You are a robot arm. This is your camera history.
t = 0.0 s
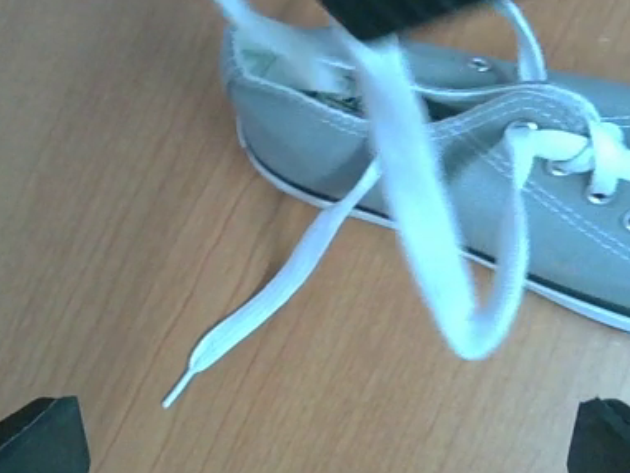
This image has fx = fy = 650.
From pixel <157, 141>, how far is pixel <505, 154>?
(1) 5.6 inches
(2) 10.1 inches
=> 1
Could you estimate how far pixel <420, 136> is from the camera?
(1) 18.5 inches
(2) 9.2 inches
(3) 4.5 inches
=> 3
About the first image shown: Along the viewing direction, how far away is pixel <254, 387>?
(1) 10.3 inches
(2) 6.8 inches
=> 1
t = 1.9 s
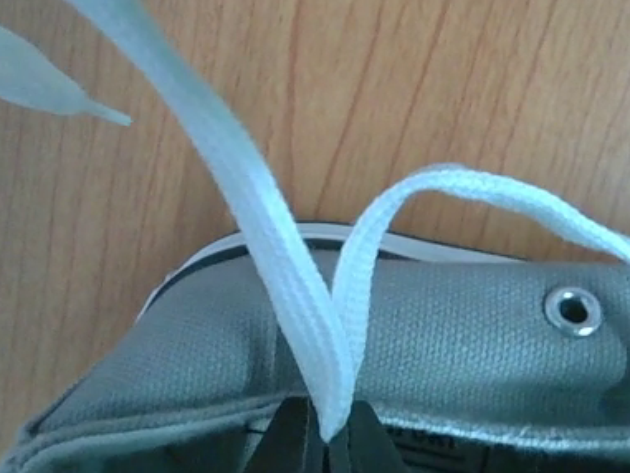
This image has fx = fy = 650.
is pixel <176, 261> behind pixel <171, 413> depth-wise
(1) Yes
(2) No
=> 1
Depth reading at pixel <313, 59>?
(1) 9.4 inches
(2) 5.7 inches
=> 2
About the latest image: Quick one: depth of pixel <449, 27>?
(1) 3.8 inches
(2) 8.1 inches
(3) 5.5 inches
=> 3
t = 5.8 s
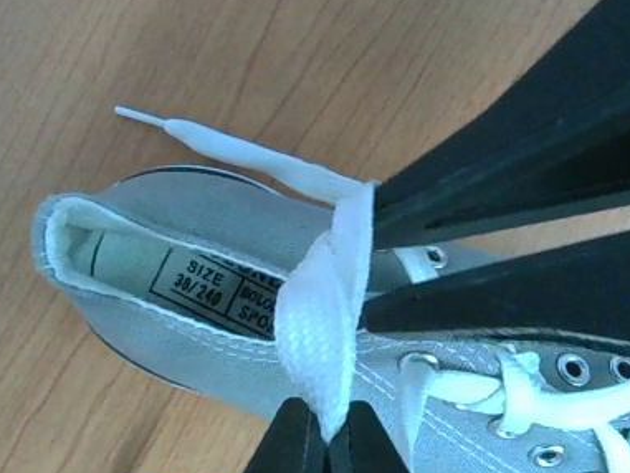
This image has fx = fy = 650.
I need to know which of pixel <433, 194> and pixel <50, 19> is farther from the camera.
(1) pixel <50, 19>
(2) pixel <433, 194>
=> 1
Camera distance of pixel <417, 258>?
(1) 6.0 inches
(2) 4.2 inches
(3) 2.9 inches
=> 1
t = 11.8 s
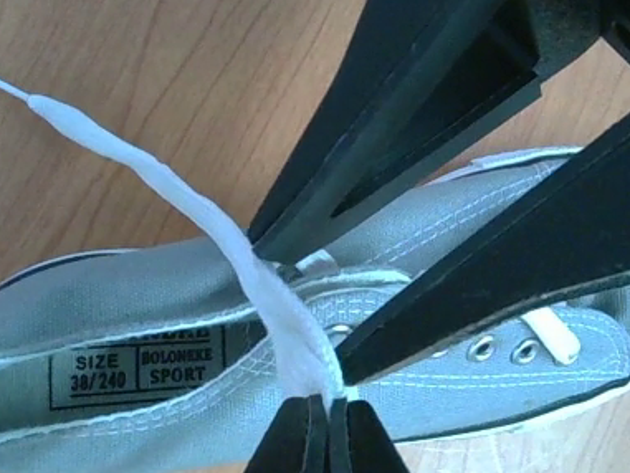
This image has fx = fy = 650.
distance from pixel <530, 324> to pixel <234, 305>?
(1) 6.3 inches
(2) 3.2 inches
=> 2
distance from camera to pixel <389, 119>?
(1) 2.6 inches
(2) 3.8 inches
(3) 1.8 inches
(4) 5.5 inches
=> 2
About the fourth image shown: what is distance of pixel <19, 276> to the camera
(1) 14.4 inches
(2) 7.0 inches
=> 2
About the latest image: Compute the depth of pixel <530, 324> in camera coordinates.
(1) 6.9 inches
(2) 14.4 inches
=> 1
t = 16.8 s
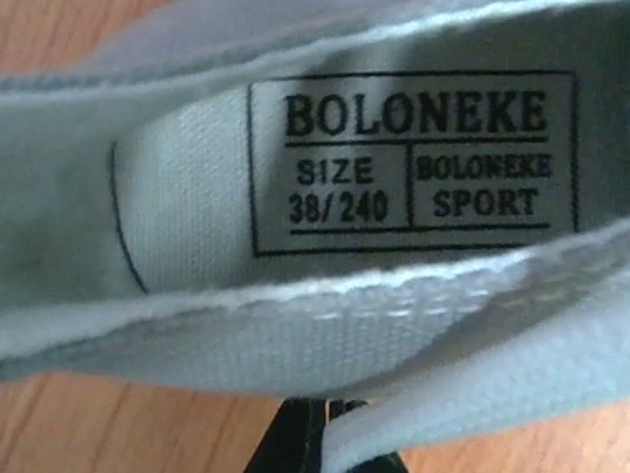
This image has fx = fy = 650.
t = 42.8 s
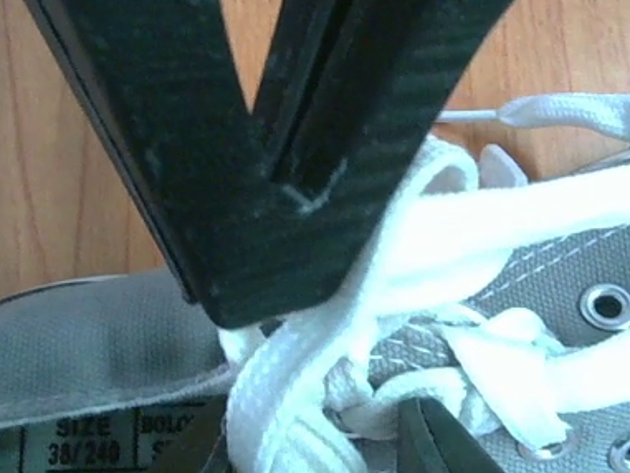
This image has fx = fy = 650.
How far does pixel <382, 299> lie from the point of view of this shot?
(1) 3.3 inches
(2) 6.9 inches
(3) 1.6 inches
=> 1
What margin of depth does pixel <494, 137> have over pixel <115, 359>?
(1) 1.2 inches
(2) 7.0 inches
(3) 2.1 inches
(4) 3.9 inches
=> 3
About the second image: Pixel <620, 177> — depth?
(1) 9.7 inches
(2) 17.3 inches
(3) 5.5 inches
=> 3
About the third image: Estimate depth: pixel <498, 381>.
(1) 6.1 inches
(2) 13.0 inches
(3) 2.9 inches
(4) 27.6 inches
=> 1
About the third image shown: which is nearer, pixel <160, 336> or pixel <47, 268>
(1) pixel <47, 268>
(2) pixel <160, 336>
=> 1
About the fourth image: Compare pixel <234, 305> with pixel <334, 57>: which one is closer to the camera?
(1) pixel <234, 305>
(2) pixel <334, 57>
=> 1
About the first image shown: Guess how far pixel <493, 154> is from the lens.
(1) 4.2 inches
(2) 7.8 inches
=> 2
